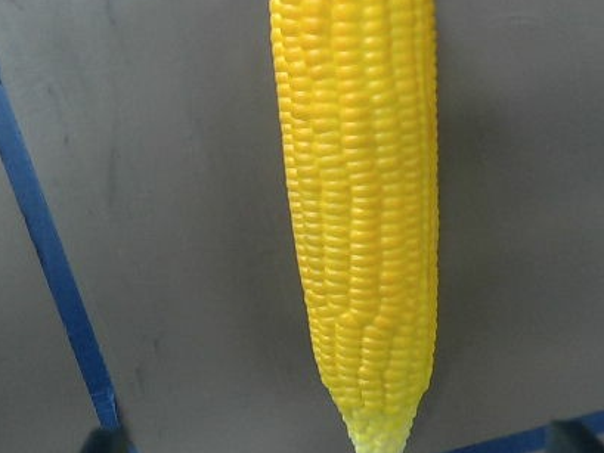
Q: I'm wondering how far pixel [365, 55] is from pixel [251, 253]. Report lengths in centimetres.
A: 9.2 cm
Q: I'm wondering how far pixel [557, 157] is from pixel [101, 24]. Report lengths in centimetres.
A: 16.7 cm
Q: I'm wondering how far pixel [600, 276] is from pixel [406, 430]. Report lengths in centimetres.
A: 9.3 cm
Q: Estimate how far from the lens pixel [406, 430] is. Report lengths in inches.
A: 9.4 in
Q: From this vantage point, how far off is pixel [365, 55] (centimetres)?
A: 19.0 cm
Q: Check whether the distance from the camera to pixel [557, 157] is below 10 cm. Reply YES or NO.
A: NO
